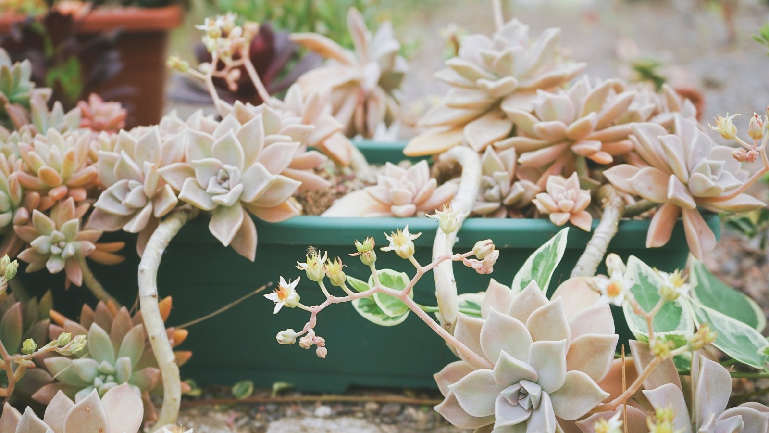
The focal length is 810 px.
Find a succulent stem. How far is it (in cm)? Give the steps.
Position in the image: (155, 316)
Opposite edges: (160, 223), (165, 424)
Size in the image = √((165 − 160)² + (424 − 223)²) = 201 px
Real size ≈ 13.5 cm
Distance from the camera = focal length × real size ÷ size in the image = 810 × 13.5 ÷ 201 = 54.4 cm
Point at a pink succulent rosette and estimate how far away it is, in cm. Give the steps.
Position in the image: (529, 361)
Opposite edges: (438, 411), (611, 316)
Size in the image = √((611 − 438)² + (411 − 316)²) = 197 px
Real size ≈ 11.8 cm
Distance from the camera = focal length × real size ÷ size in the image = 810 × 11.8 ÷ 197 = 48.5 cm
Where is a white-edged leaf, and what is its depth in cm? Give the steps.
Position in the image: (649, 299)
Opposite edges: (627, 260), (676, 334)
Size in the image = √((676 − 627)² + (334 − 260)²) = 89 px
Real size ≈ 5.8 cm
Distance from the camera = focal length × real size ÷ size in the image = 810 × 5.8 ÷ 89 = 52.8 cm
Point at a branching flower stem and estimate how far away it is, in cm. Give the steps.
Position in the image: (407, 302)
Opposite edges: (299, 303), (493, 365)
Size in the image = √((493 − 299)² + (365 − 303)²) = 204 px
Real size ≈ 12.3 cm
Distance from the camera = focal length × real size ÷ size in the image = 810 × 12.3 ÷ 204 = 48.8 cm
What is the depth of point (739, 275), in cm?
80.9
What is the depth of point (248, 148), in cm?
57.2
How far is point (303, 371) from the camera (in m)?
0.669
